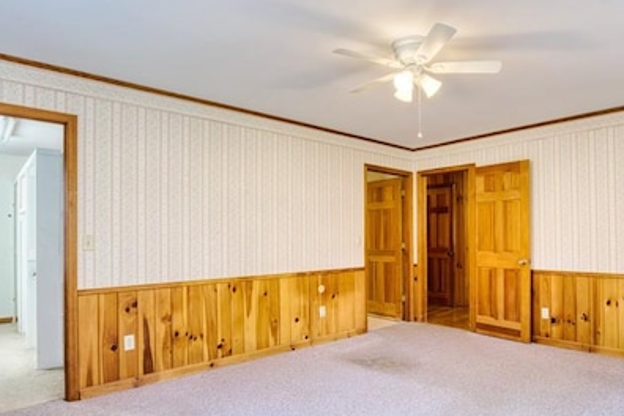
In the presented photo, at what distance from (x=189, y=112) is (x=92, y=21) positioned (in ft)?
4.63

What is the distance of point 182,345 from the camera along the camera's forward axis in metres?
3.93

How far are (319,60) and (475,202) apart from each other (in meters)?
2.91

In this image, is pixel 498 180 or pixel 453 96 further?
pixel 498 180

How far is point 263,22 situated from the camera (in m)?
2.64

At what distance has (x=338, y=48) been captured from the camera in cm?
288

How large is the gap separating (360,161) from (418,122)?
3.41 feet

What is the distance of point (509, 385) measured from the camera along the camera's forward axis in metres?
3.11

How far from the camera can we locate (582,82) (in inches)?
128

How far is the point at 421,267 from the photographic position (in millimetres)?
5821

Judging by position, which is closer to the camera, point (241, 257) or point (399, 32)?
point (399, 32)

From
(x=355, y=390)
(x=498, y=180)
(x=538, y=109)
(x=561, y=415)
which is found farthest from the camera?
(x=498, y=180)

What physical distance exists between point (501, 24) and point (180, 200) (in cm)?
290

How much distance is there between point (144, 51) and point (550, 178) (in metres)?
3.92

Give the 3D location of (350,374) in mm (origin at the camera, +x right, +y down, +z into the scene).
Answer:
(342, 1408, 3641)

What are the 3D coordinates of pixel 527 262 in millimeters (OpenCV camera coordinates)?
(2358, 593, 4478)

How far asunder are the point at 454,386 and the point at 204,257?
2.43m

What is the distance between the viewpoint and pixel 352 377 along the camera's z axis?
3550 mm

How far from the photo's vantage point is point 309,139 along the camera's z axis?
4.94 meters

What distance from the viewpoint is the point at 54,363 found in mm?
4392

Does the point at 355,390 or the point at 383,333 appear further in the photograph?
the point at 383,333

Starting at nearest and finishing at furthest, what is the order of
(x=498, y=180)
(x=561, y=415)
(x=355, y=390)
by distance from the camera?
(x=561, y=415), (x=355, y=390), (x=498, y=180)

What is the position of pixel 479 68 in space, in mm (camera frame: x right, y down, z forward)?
(1007, -828, 2537)
